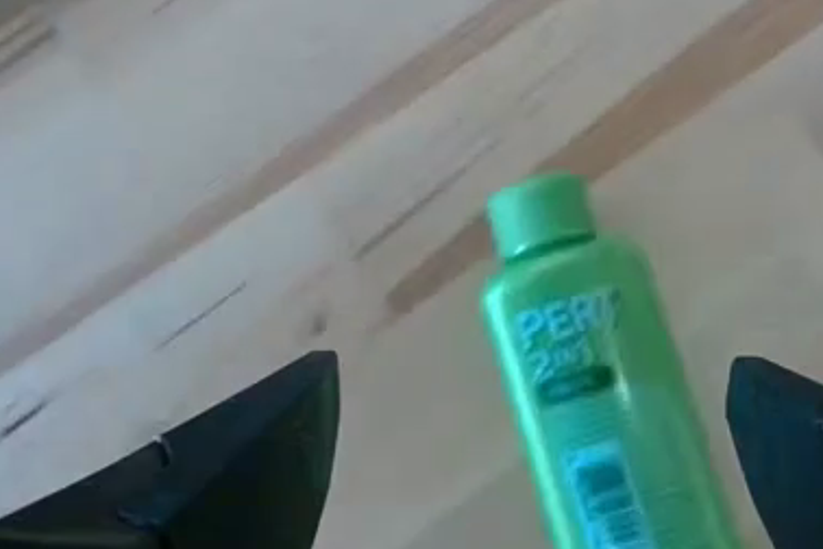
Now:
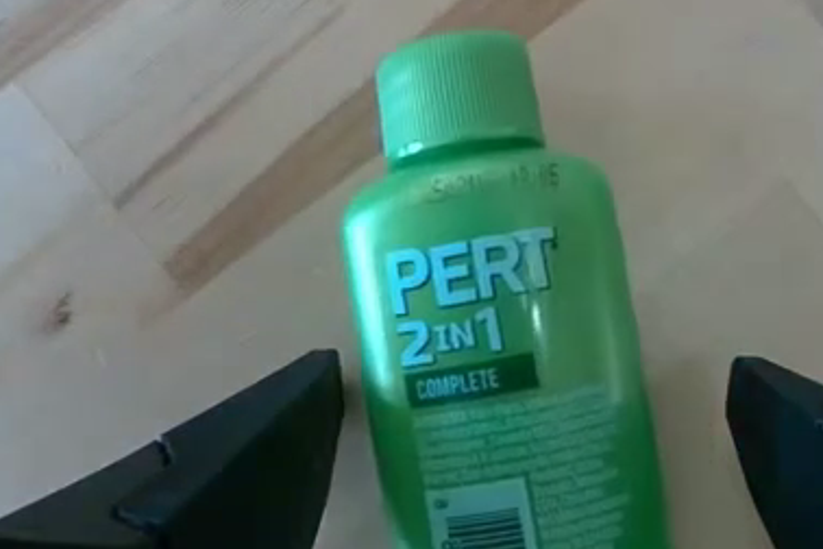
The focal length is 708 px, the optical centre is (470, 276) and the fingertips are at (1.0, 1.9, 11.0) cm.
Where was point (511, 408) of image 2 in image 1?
[602, 397]
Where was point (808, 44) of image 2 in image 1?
[809, 169]
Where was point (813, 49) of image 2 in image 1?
[812, 172]
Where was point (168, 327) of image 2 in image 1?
[387, 338]
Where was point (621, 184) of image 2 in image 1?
[666, 259]
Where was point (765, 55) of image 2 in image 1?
[776, 176]
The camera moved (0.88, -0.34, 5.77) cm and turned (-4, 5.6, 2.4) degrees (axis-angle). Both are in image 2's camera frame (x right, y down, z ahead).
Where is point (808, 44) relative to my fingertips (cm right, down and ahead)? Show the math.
Same point in image 1: (809, 169)
Lens distortion: small
With the camera's turn undone = (809, 169) rotated by (4, -5.6, -2.4) degrees = (726, 111)
Parallax in x = 726 - 808 = -82 px
Pixels from centre = 726 - 470 = 256 px
Depth = (focal length * move right - pixels from centre * move ahead) / parallax = (708 * 0.88 - 256 * 5.77) / (-82) = (623.04 - 1477.12) / (-82) = -854.08 / (-82) = 10.4 cm
Right of the camera = (x - centre x) * depth / focal length = (808 - 470) * 10.4 / 708 = 5.0 cm
Down from the camera = (y - centre y) * depth / focal length = (44 - 276) * 10.4 / 708 = -3.4 cm
Offset = (right, down, depth) - fingertips = (5.0, -3.4, 10.4) - (1.0, 1.9, 11.0) = (4.0, -5.3, -0.6) cm
Between the fingers? no
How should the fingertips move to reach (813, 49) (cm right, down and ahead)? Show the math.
Same point in image 1: (812, 172)
Lens distortion: small
With the camera's turn undone = (812, 172) rotated by (4, -5.6, -2.4) degrees = (729, 114)
Parallax in x = 729 - 813 = -84 px
Pixels from centre = 729 - 470 = 259 px
Depth = (focal length * move right - pixels from centre * move ahead) / parallax = (708 * 0.88 - 259 * 5.77) / (-84) = (623.04 - 1494.43) / (-84) = -871.39 / (-84) = 10.4 cm
Right of the camera = (x - centre x) * depth / focal length = (813 - 470) * 10.4 / 708 = 5.0 cm
Down from the camera = (y - centre y) * depth / focal length = (49 - 276) * 10.4 / 708 = -3.3 cm
Offset = (right, down, depth) - fingertips = (5.0, -3.3, 10.4) - (1.0, 1.9, 11.0) = (4.0, -5.2, -0.6) cm
Between the fingers? no
